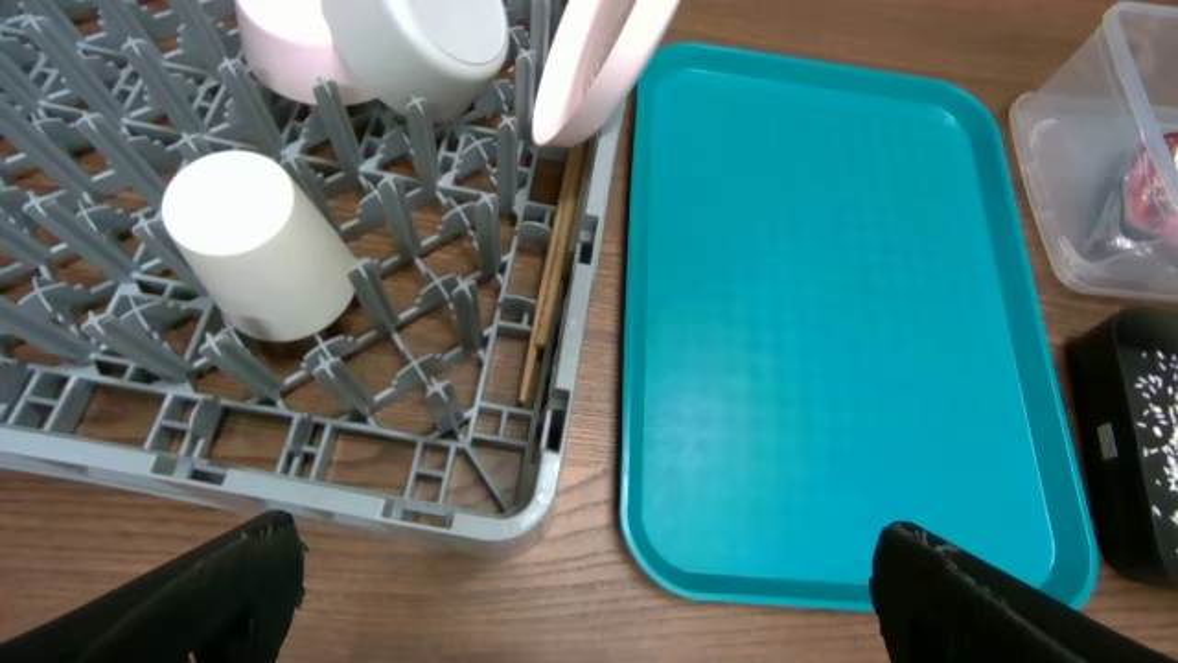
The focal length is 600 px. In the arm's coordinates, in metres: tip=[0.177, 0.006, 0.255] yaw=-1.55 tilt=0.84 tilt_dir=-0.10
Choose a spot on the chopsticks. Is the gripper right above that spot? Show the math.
Chopsticks: pixel (549, 260)
Spot straight below the gripper: (523, 564)
Error right in the image ≈ 0.007 m
Error up in the image ≈ 0.180 m
Image right, in the arm's axes = (cos(yaw), sin(yaw)) = (cos(-1.55), sin(-1.55)) = (0.021, -1.000)
Image up, in the arm's axes = (-sin(yaw), cos(yaw)) = (1.000, 0.021)
Move = error right × image right + error up × image up = 0.007 × (0.021, -1.000) + 0.180 × (1.000, 0.021) = (0.180, -0.003) m
Goal = tip + move = (0.177, 0.006) + (0.180, -0.003) = (0.357, 0.003) m
Length of the move = √(0.180² + (-0.003)²) = 0.180 m
Lined up (within 0.02 m)? 0.180 ≥ 0.02, so no
